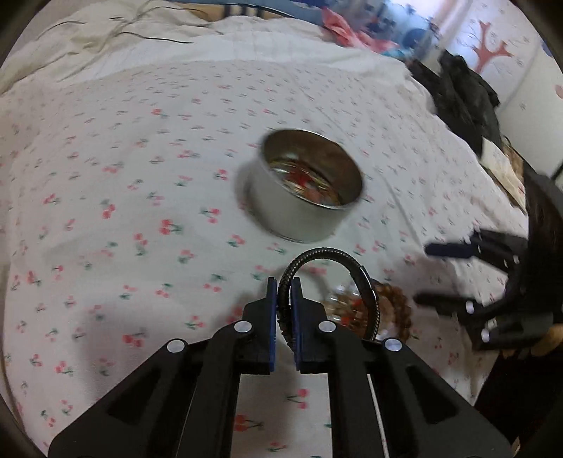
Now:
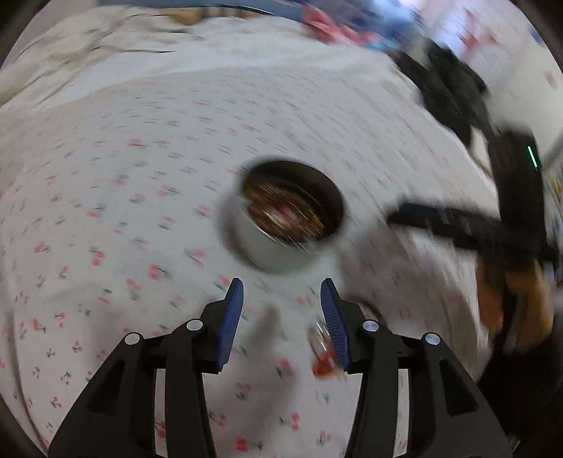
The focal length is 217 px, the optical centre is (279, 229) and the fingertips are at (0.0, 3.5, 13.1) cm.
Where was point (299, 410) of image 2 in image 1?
[308, 384]
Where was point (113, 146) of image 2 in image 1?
[135, 115]
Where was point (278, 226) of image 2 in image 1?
[297, 190]
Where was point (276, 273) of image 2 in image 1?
[291, 237]
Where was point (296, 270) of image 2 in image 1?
[314, 234]
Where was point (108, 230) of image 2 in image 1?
[123, 186]
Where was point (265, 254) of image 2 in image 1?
[283, 215]
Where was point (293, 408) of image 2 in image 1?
[302, 382]
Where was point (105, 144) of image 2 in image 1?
[127, 114]
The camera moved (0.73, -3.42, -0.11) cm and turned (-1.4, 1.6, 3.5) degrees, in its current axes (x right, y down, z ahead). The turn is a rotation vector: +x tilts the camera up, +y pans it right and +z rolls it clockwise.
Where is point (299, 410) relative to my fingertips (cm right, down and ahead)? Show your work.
Match in image 1: (308, 384)
Lens distortion: too large to triangulate
Depth ≈ 11.6 cm
Right of the camera ≈ 1.4 cm
Down from the camera ≈ 13.0 cm
Offset = (right, down, depth) − fingertips = (1.4, 13.0, 11.6) − (0.0, 3.5, 13.1) = (1.4, 9.5, -1.5) cm
Between the fingers? no
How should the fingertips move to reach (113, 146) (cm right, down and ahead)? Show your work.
Match in image 1: (135, 115)
Lens distortion: too large to triangulate
Depth ≈ 18.5 cm
Right of the camera ≈ -19.6 cm
Down from the camera ≈ -9.8 cm
Offset = (right, down, depth) − fingertips = (-19.6, -9.8, 18.5) − (0.0, 3.5, 13.1) = (-19.6, -13.3, 5.4) cm
Between the fingers? no
